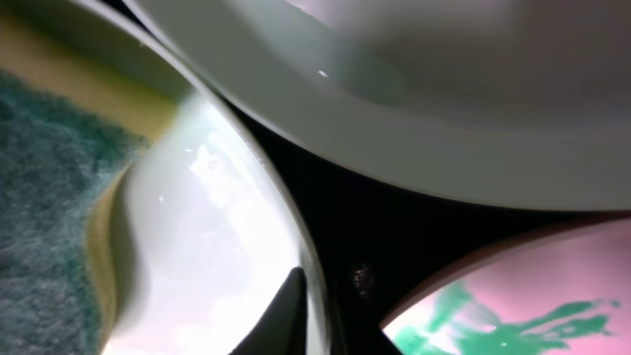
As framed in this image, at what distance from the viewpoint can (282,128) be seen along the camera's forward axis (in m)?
0.07

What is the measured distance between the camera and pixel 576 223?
0.256ft

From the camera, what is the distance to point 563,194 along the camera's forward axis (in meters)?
0.07

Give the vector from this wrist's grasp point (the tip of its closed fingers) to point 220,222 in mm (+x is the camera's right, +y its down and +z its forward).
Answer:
(-28, -21, 2)

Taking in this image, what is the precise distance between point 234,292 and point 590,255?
0.10 meters

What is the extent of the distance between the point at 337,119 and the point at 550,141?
0.05m

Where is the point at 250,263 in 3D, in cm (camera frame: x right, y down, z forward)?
(-1.9, 2.7, 10.0)

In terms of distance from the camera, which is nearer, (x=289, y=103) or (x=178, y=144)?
(x=289, y=103)

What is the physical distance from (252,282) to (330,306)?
0.124ft

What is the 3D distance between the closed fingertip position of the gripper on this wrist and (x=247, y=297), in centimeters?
2.4

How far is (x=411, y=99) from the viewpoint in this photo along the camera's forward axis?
7.5 centimetres

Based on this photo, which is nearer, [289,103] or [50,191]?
[289,103]

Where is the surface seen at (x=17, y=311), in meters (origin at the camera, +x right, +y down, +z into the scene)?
(-0.109, 0.050, 0.117)

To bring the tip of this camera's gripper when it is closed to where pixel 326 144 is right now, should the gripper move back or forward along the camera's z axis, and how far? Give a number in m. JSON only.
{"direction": "back", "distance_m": 0.026}

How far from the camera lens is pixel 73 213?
0.10 metres

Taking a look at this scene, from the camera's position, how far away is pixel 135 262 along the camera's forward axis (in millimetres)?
109

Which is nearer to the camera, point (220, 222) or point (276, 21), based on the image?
point (276, 21)

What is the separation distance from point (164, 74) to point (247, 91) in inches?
1.26

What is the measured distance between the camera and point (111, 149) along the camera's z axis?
92 millimetres

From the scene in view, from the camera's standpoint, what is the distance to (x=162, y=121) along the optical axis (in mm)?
89

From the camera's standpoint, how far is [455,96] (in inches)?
2.88

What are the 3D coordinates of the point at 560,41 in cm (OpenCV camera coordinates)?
(5.1, -2.8, 6.5)

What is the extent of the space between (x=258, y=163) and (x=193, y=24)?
0.04 m

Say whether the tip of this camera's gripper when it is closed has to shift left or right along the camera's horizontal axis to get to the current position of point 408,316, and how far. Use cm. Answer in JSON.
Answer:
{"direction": "right", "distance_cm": 3.0}
